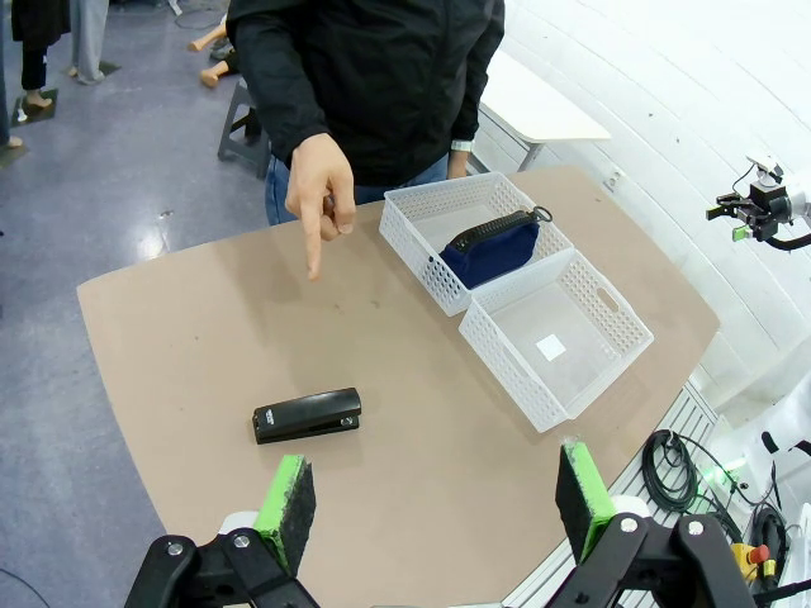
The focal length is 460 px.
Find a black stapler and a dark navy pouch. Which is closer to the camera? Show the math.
Black stapler: at (327, 412), depth ≈ 47.0 cm
Dark navy pouch: at (499, 246), depth ≈ 71.5 cm
Depths: 47.0 < 71.5
Closer: black stapler
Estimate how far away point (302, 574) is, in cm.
40.9
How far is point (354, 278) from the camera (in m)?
0.650
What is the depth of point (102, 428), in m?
1.124
